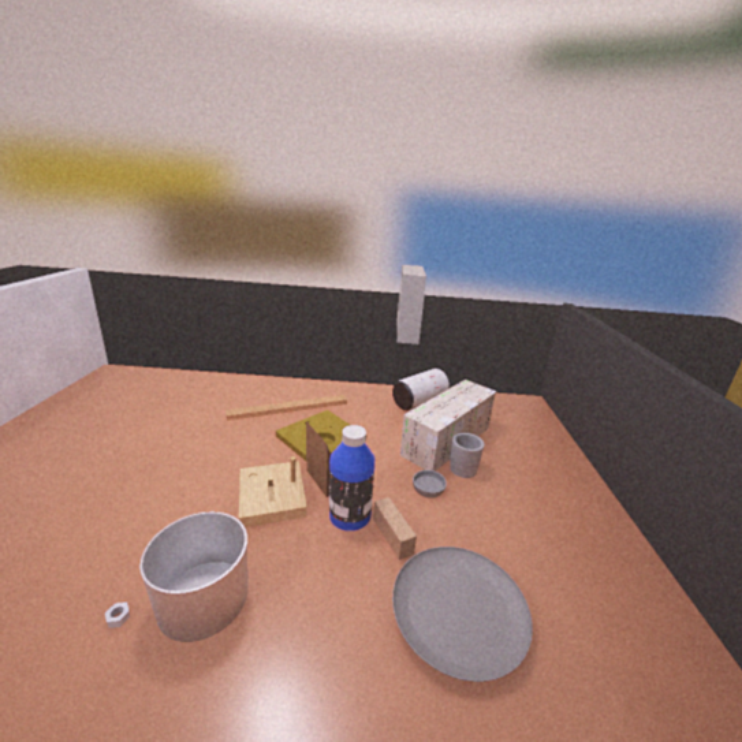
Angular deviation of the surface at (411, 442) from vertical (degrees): 0
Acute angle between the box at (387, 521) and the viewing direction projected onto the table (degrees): 27
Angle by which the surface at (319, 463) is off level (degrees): 90
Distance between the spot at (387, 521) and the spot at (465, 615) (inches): 5
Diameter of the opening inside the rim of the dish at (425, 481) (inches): 2
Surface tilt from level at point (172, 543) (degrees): 88
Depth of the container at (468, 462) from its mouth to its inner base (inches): 2
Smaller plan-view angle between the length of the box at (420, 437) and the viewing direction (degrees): 41
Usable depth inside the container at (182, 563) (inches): 3
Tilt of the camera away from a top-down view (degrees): 65
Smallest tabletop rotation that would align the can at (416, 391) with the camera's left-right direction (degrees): 39
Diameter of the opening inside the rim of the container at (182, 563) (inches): 4
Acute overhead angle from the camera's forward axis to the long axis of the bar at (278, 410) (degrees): 68
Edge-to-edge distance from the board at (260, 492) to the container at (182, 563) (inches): 2
